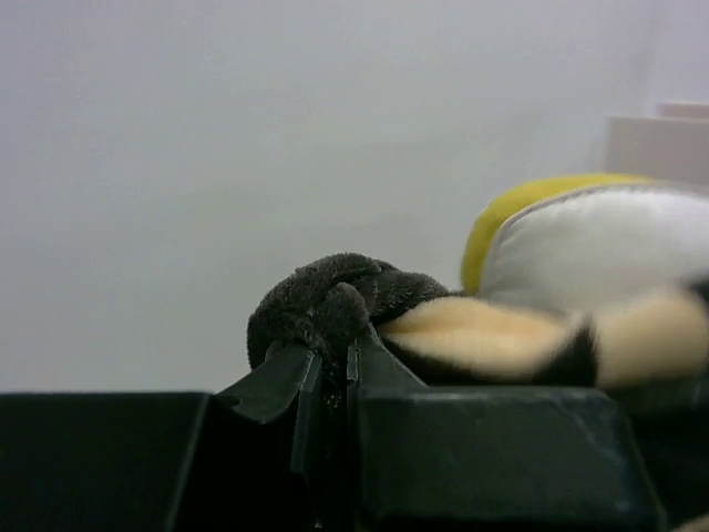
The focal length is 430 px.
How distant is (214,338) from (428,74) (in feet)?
1.457

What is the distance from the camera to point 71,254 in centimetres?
42.6

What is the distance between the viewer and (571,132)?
2.507 feet

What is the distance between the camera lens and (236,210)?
1.645 ft

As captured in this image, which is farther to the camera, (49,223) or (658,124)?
(658,124)

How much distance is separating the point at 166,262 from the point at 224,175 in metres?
0.115

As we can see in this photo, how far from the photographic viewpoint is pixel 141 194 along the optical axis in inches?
17.39

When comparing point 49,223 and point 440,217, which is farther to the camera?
point 440,217

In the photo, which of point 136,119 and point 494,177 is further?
point 494,177

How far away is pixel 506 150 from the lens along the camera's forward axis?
0.699m

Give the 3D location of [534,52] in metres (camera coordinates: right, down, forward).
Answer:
(0.273, -0.338, 0.660)

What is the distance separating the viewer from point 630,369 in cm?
14.9

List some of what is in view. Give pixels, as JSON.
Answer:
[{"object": "pillow", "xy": [598, 249]}]

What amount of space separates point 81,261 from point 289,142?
25.5 centimetres

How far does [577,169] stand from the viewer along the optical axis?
81.3cm

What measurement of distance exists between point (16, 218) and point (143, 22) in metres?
0.215

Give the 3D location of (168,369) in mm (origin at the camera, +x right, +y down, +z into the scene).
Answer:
(-230, 119, 524)

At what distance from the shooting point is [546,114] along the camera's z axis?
0.718 meters
